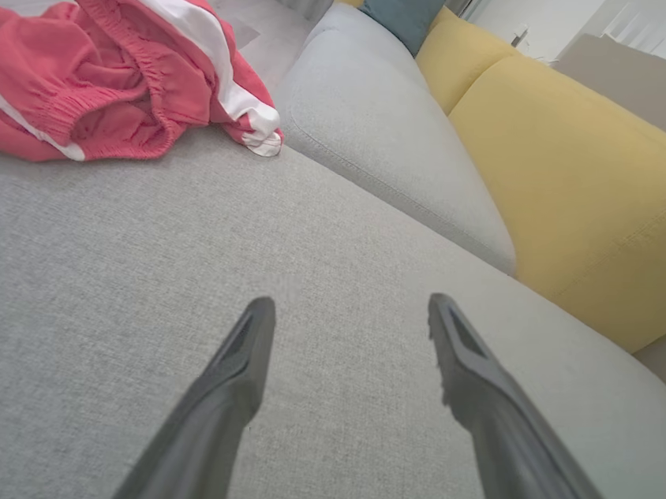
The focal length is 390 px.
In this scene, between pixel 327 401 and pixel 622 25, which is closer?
pixel 327 401

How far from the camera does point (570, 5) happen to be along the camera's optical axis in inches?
69.83

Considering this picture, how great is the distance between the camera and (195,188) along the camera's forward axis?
292 millimetres

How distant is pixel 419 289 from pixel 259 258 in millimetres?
156

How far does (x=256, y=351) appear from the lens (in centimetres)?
8.6

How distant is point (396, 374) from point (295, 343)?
0.250 feet

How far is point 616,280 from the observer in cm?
67.0

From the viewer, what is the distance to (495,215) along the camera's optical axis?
2.693 ft

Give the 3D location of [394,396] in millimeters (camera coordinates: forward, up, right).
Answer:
(245, -96, 41)

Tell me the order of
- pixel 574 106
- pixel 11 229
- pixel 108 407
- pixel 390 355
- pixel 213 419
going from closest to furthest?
pixel 213 419 < pixel 108 407 < pixel 11 229 < pixel 390 355 < pixel 574 106

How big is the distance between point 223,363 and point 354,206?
1.138 ft

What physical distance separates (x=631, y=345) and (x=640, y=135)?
1.416 feet

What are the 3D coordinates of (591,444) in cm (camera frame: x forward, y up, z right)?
(31.9, -17.5, 23.2)

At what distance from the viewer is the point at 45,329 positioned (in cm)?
17.3

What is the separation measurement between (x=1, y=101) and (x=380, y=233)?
0.299 m

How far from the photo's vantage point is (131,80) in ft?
0.909

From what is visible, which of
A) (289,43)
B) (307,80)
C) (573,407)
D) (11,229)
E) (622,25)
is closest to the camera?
(11,229)

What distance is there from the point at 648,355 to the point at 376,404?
0.853 m

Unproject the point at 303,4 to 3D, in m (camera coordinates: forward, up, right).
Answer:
(3.294, 2.035, -0.242)

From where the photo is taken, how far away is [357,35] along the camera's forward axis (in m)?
1.596

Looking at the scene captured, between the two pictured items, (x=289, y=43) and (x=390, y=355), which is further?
(x=289, y=43)

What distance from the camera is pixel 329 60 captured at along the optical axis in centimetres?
100.7

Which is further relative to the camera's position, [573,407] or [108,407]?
[573,407]
